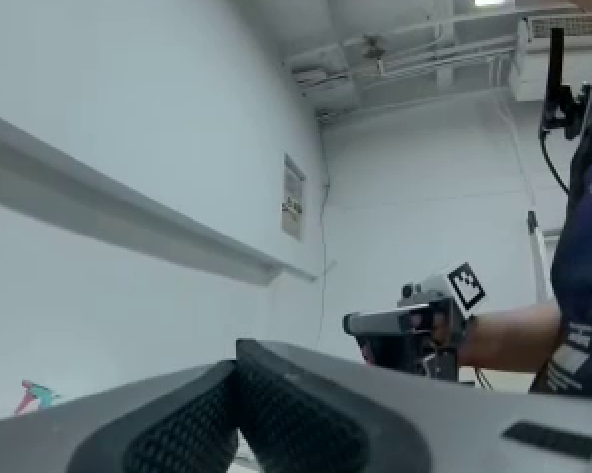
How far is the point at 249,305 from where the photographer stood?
1.812 metres

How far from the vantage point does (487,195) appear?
2.365 metres

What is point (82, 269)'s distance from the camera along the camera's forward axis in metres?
0.790

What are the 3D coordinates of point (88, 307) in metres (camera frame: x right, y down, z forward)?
(-0.642, 0.247, 0.806)

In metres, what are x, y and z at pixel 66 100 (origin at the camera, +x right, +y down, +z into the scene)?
(-0.578, -0.342, 0.570)

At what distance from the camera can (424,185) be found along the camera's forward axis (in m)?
2.562

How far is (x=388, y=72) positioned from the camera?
2354mm

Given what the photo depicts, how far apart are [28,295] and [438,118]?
317.8 centimetres

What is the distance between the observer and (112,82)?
705mm

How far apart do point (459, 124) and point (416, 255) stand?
1.283 meters

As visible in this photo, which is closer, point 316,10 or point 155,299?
point 155,299

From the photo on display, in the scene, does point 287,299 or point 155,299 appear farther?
point 287,299

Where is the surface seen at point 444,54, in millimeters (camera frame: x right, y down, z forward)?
(1328, -1481, 2233)

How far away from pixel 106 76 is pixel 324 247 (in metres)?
2.245

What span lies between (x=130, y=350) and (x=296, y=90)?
90.73 inches

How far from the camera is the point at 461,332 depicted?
35.8 centimetres

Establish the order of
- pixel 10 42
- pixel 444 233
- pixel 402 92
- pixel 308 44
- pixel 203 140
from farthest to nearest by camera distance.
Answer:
pixel 402 92
pixel 444 233
pixel 308 44
pixel 203 140
pixel 10 42

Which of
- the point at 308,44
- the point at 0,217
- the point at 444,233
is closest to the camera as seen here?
the point at 0,217

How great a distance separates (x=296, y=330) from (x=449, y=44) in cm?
261.6

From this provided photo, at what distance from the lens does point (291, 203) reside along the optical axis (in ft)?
6.956

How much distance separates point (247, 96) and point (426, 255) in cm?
182.5

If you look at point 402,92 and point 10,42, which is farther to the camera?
point 402,92

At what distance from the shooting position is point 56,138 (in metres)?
0.555
